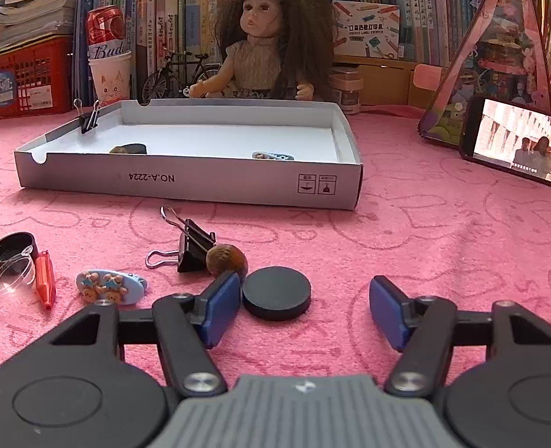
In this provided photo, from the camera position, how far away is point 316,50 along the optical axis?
1.507 feet

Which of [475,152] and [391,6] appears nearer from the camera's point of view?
[475,152]

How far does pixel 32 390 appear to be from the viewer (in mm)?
49

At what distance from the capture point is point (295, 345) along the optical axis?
149mm

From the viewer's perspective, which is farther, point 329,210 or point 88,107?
point 88,107

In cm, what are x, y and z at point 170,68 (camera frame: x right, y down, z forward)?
(-19.6, -27.8, 58.5)

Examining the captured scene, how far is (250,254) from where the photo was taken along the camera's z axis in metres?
0.21

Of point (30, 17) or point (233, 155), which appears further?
point (30, 17)

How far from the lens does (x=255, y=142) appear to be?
38.6 centimetres

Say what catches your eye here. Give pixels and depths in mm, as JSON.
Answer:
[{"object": "nut", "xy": [225, 260], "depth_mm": 177}, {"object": "tray", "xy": [187, 181], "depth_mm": 254}, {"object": "flat black disc", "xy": [277, 292], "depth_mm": 168}]

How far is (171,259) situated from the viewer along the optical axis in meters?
0.20

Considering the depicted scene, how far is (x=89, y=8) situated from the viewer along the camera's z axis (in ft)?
1.66

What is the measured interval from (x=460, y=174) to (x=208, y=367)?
341 millimetres

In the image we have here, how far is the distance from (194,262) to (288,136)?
0.26 m

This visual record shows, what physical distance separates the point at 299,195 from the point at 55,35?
0.59 m

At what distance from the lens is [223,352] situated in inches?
5.70

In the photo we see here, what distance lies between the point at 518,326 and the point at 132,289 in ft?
0.52

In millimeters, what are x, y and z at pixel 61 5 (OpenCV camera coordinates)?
(-410, -386, 478)
